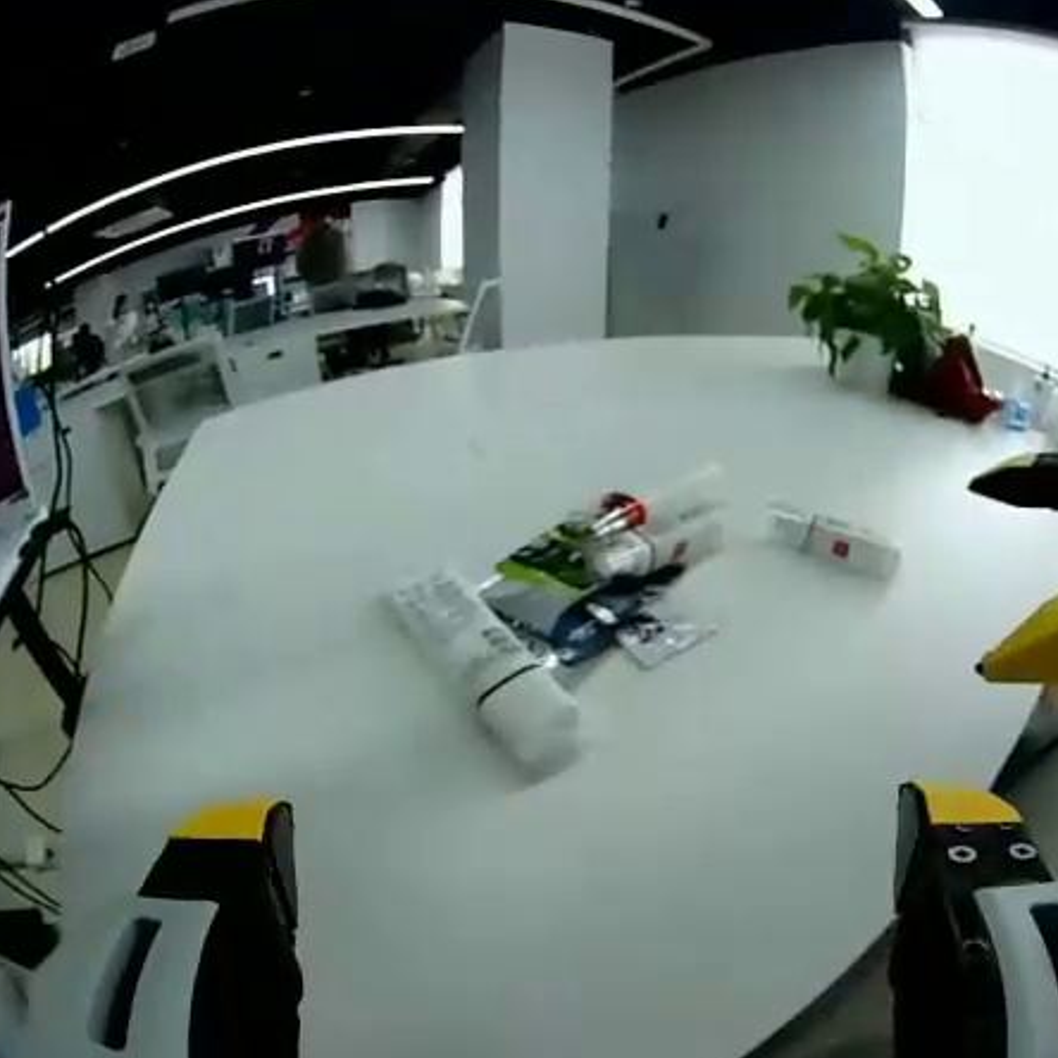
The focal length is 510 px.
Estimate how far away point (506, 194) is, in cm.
223.4
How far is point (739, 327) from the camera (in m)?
2.819
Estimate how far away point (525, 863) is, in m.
0.195
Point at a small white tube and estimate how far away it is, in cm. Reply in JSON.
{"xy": [530, 716], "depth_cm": 23.6}
